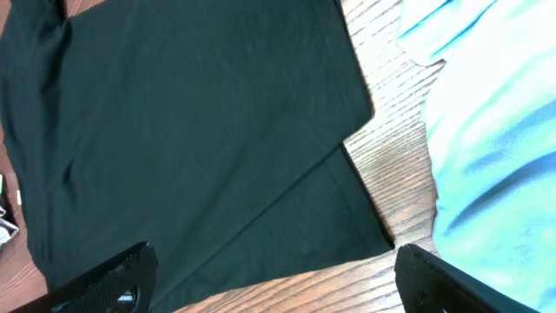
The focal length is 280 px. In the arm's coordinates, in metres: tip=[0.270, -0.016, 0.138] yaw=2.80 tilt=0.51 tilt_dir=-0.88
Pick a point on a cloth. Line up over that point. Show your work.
Cloth: at (186, 103)
Going straight down, the gripper lands at: (355, 169)
Gap right in the image ≈ -0.178 m
Gap up in the image ≈ 0.052 m
Image right, in the arm's axes = (cos(yaw), sin(yaw)) = (cos(2.80), sin(2.80)) = (-0.942, 0.335)
Image up, in the arm's axes = (-sin(yaw), cos(yaw)) = (-0.335, -0.942)
Move = gap right · image right + gap up · image up = -0.178 · (-0.942, 0.335) + 0.052 · (-0.335, -0.942) = (0.150, -0.109) m
New position = tip + move = (0.270, -0.016) + (0.150, -0.109) = (0.420, -0.125) m
Distance to move = √(0.150² + (-0.109)²) = 0.185 m
Lined up to begin with (within 0.02 m)? 0.185 ≥ 0.02, so no
